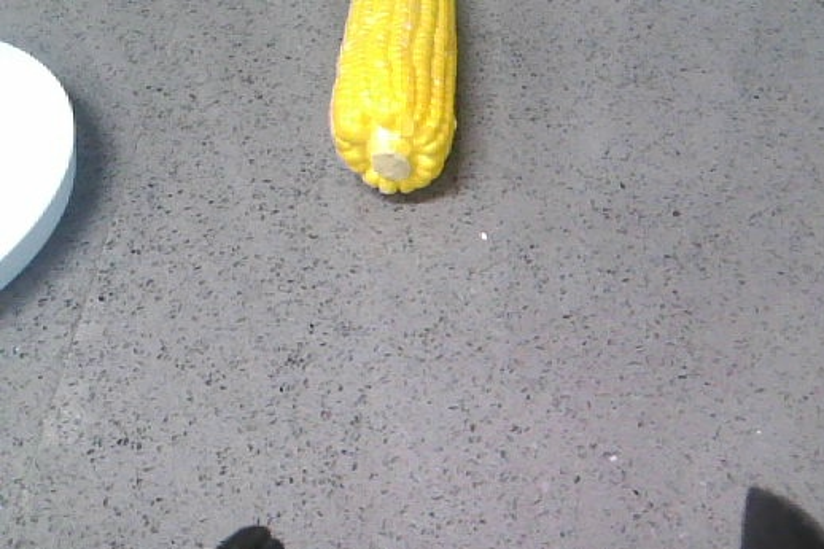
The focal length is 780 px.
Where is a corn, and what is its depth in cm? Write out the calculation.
Pixel: (393, 91)
Edges: (333, 97), (454, 97)
Size in the image = 454 − 333 = 121 px
True size ≈ 4.9 cm
Distance = focal length × true size / size in the image = 780 × 4.9 / 121 = 31.6 cm
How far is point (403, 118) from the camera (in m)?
0.306
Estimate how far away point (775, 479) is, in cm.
27.1
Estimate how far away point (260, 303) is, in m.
0.308
